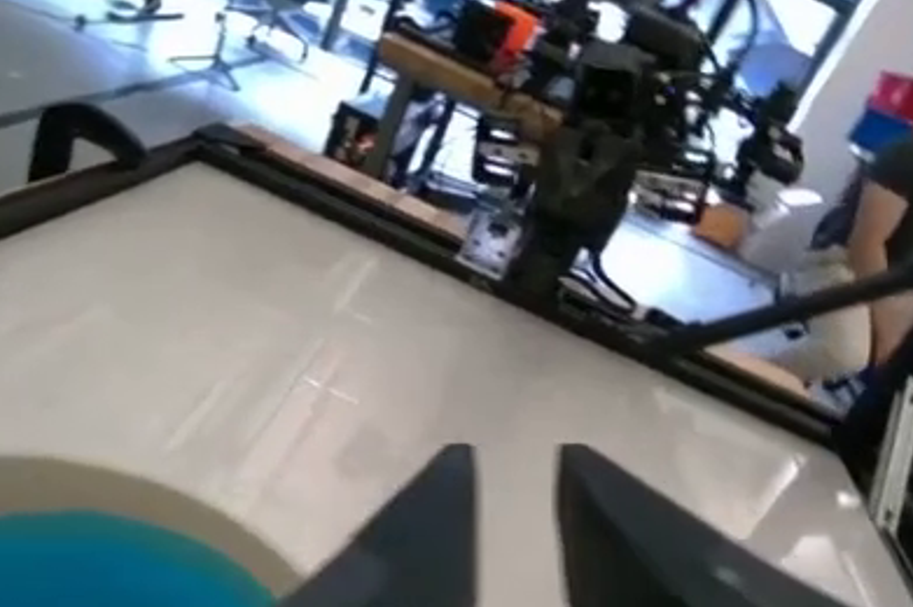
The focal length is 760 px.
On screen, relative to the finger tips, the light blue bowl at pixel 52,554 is lower.
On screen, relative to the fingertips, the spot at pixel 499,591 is lower.
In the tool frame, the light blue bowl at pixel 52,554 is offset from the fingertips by 119 millimeters to the left, 69 millimeters down and 79 millimeters forward.
